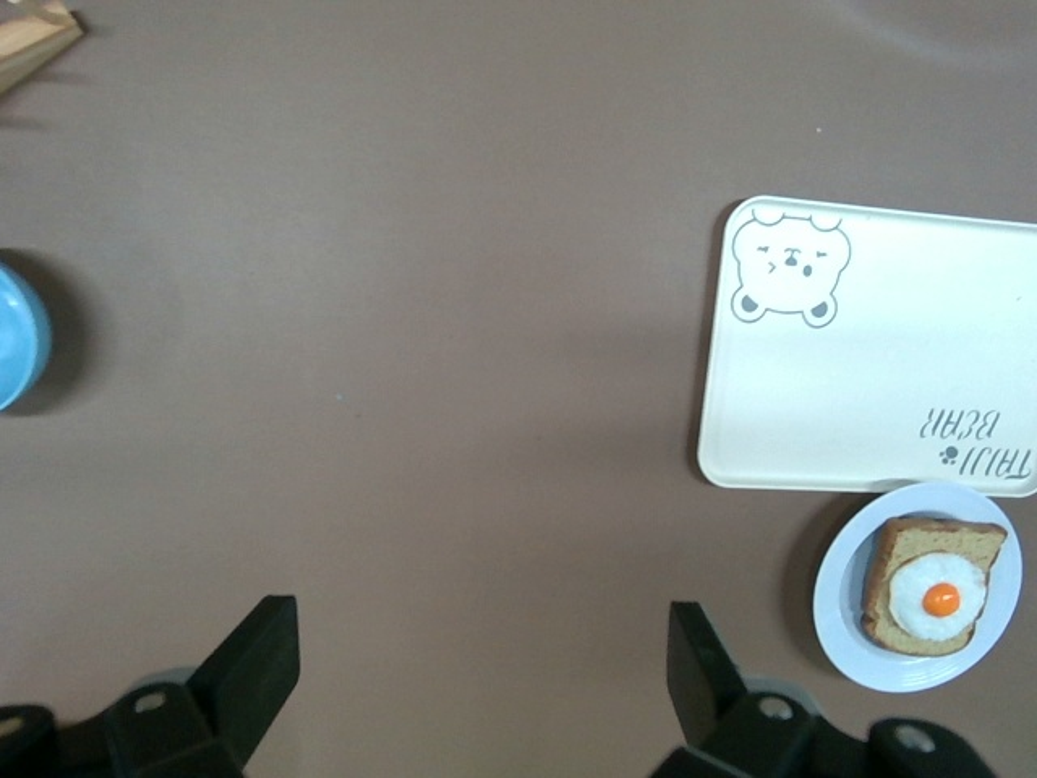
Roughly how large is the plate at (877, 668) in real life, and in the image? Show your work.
Actual size ≈ 21.9 cm
Edge pixels: (838, 668), (998, 507)
Size in the image = √((998 − 838)² + (668 − 507)²) = 227 px
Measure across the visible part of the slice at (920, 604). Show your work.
Actual size ≈ 13.9 cm
Edge pixels: (906, 654), (946, 521)
Size in the image = √((946 − 906)² + (654 − 521)²) = 139 px
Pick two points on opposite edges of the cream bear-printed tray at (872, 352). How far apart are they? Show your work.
Actual size ≈ 26.8 cm
Edge pixels: (866, 490), (876, 209)
Size in the image = √((876 − 866)² + (490 − 209)²) = 281 px
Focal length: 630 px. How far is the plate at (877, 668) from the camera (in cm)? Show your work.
Depth = focal length × actual size ÷ size in the image = 630 × 21.9 ÷ 227 = 60.8 cm
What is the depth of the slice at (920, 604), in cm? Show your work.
Depth = focal length × actual size ÷ size in the image = 630 × 13.9 ÷ 139 = 63.0 cm
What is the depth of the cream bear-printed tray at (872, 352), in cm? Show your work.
Depth = focal length × actual size ÷ size in the image = 630 × 26.8 ÷ 281 = 60.1 cm
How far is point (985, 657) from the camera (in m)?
0.668
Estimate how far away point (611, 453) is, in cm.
58.4
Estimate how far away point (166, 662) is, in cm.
56.6
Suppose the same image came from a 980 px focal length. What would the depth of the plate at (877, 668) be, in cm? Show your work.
Depth = focal length × actual size ÷ size in the image = 980 × 21.9 ÷ 227 = 94.5 cm
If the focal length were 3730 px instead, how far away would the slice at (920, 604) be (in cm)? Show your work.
Depth = focal length × actual size ÷ size in the image = 3730 × 13.9 ÷ 139 = 373.0 cm
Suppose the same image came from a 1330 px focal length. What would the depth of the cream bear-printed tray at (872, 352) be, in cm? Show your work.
Depth = focal length × actual size ÷ size in the image = 1330 × 26.8 ÷ 281 = 126.8 cm
